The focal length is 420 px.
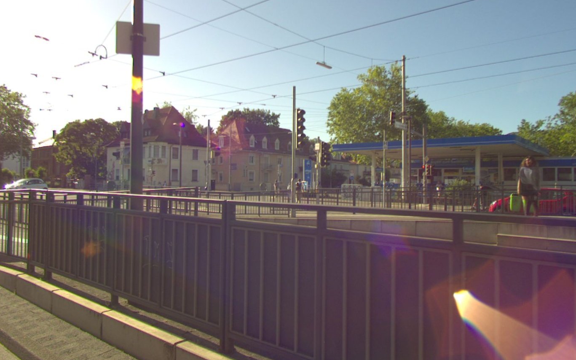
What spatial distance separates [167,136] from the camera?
6392cm

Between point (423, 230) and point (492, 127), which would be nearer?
point (423, 230)

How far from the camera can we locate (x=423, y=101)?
56145mm

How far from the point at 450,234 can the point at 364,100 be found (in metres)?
50.3

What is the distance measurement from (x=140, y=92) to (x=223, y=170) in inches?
2999

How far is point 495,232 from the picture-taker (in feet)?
35.1

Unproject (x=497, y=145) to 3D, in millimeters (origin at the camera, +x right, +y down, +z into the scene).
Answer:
(17118, -2769, 35988)

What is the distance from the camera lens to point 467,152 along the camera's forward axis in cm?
4359

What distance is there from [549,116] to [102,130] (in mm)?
77297

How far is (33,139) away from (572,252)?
8333 cm

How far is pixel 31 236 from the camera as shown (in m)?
9.48

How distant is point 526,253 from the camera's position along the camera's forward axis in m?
9.22

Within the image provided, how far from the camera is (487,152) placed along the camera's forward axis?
42829 mm

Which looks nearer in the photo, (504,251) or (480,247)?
(504,251)

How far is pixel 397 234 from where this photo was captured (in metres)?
12.1

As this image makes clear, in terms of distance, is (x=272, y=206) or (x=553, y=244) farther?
(x=272, y=206)

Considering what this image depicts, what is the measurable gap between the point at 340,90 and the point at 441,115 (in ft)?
62.1

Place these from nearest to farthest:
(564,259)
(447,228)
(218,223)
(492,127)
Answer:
(564,259), (447,228), (218,223), (492,127)

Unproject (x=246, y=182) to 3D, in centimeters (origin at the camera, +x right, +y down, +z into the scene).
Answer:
(-777, 41, 7709)

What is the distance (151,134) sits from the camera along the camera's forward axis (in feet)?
210

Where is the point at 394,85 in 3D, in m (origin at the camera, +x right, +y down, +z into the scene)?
(14.38, -12.54, 58.33)

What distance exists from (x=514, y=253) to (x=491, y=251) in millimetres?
501

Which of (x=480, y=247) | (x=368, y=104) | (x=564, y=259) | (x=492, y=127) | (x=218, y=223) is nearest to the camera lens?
(x=564, y=259)
